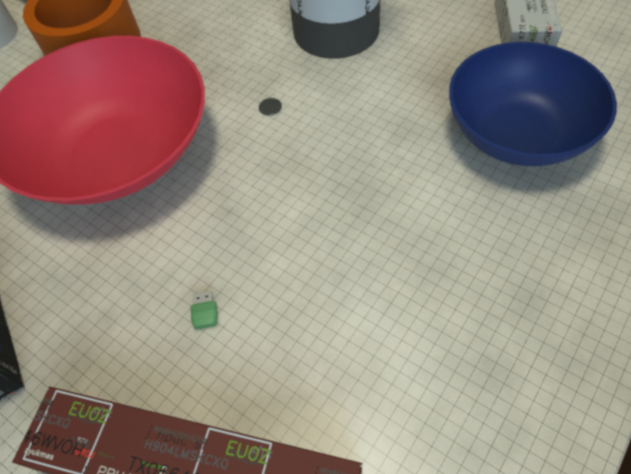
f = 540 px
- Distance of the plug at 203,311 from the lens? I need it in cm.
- About 38.9 centimeters.
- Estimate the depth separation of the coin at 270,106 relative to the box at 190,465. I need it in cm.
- About 19.5 centimeters.
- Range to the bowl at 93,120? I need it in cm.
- About 50.3 centimeters.
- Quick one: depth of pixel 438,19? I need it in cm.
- About 55.3 centimeters.
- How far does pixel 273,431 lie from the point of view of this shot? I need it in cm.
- About 34.7 centimeters.
